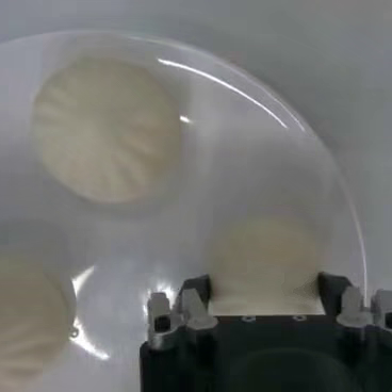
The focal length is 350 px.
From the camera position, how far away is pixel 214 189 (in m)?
0.231

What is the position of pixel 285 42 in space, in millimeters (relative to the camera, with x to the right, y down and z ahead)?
(63, -108, 241)

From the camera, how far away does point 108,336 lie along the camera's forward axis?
0.750 feet

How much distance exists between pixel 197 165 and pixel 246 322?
10.9 cm

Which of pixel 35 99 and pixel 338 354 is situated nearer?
pixel 338 354

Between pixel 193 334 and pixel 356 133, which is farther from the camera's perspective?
pixel 356 133

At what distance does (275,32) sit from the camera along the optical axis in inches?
9.47

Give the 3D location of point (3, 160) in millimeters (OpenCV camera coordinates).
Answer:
(-111, -21, 225)

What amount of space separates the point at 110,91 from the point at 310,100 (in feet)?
0.432

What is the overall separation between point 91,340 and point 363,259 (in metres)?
0.186

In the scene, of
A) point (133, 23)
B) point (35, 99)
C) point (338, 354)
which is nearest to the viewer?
point (338, 354)

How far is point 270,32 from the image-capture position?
240 mm

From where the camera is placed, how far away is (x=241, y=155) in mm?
229

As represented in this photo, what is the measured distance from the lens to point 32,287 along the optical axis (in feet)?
0.690

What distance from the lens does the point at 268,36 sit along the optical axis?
0.788ft

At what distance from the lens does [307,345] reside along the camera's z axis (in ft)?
0.449

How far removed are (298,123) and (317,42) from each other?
0.067 meters

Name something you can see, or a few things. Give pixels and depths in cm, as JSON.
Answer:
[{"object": "plate", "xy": [227, 138], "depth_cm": 22.8}]
